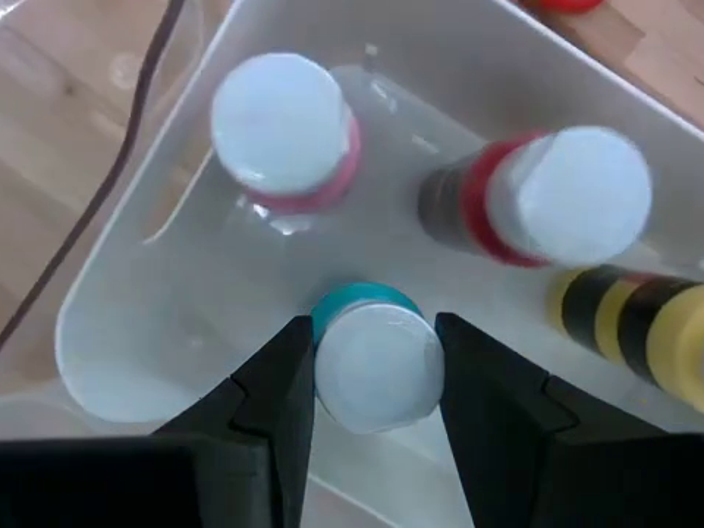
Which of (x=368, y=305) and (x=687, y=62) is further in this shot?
(x=687, y=62)

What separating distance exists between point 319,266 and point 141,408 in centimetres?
8.7

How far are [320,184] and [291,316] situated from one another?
0.112 meters

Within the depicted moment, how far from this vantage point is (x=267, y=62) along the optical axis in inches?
3.44

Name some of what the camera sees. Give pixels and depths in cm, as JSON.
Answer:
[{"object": "pink bottle", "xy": [283, 125], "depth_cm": 8.8}, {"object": "teal paint bottle", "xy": [380, 360], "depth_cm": 9.7}, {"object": "yellow bottle", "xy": [694, 336], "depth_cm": 12.0}, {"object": "red bottle", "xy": [547, 191], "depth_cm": 9.2}]

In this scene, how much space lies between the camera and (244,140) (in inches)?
3.47

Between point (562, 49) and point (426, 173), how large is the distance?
3.34 inches

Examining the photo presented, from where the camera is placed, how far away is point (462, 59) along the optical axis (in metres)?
0.144

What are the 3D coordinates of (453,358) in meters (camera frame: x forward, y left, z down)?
(0.089, -0.019, 0.018)

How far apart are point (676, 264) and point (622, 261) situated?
0.022 m

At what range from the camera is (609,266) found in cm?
18.6

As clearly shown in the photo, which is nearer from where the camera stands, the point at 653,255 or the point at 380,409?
the point at 380,409

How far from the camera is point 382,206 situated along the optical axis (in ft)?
0.630

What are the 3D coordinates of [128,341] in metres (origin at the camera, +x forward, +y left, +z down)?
(0.137, 0.066, 0.023)

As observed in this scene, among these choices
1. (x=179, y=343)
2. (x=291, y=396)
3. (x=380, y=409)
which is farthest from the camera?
(x=179, y=343)

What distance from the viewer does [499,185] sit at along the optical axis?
10.4 centimetres

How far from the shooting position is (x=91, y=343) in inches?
4.74

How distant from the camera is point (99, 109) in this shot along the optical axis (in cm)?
18.7
